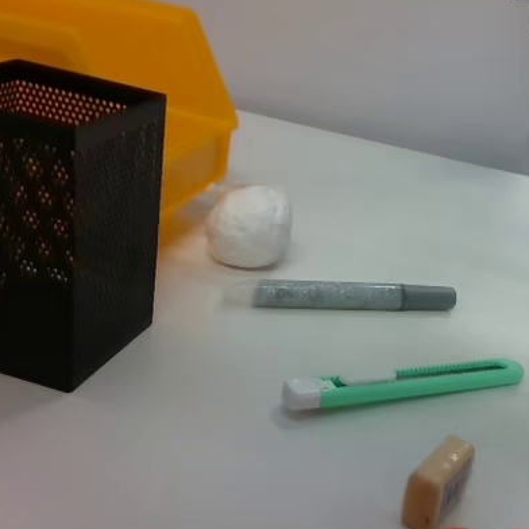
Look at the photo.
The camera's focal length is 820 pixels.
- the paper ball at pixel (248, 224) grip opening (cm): 4.8
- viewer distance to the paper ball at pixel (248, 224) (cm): 45.0
